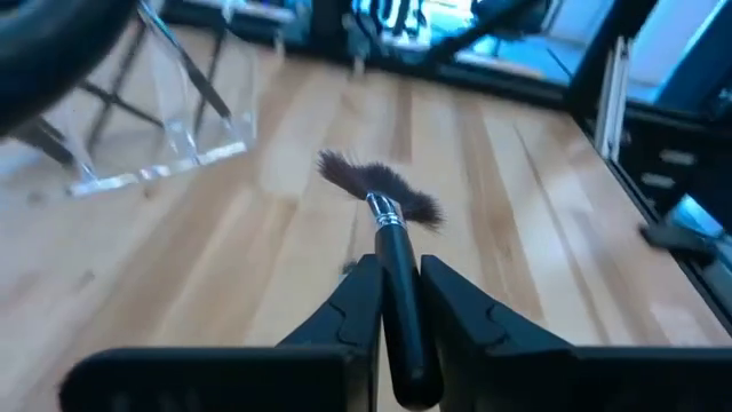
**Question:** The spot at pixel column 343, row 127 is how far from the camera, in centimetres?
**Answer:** About 38.3 centimetres from the camera.

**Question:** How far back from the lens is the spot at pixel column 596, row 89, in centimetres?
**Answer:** It's 49.5 centimetres away.

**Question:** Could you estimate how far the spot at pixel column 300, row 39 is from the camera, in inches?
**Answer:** It's about 19.8 inches away.

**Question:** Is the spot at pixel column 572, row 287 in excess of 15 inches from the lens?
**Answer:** no

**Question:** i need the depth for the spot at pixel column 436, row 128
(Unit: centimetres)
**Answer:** Estimated at 41.9 centimetres.

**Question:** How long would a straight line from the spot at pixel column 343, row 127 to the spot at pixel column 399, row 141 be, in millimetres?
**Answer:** Best guess: 60 millimetres.

